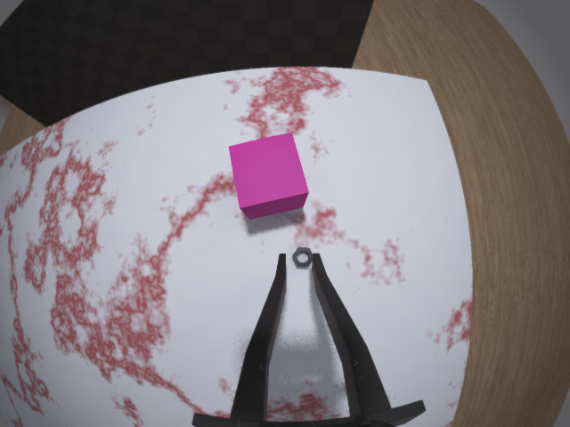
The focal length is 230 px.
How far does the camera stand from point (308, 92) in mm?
230

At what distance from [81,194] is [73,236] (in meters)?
0.053

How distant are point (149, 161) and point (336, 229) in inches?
8.11

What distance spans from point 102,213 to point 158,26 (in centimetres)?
47.0

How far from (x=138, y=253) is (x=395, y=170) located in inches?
10.80

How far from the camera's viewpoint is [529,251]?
1113 mm

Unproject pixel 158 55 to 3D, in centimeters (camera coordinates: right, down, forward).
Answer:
(-33.5, -41.8, 44.0)

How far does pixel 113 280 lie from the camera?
190mm

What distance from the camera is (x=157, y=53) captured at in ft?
1.422

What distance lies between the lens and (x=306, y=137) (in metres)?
0.219

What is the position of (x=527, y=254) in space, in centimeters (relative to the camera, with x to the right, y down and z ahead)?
(200.5, 34.2, 110.8)

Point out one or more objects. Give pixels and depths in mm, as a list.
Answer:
- nut (309, 256): 189 mm
- cube (268, 176): 159 mm

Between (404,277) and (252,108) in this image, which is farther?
(252,108)

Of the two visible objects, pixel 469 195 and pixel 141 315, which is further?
pixel 469 195

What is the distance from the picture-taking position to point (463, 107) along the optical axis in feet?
4.385

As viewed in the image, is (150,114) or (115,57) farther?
(115,57)

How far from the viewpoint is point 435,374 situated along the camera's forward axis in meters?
0.171

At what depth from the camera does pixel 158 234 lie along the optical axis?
20.0 cm
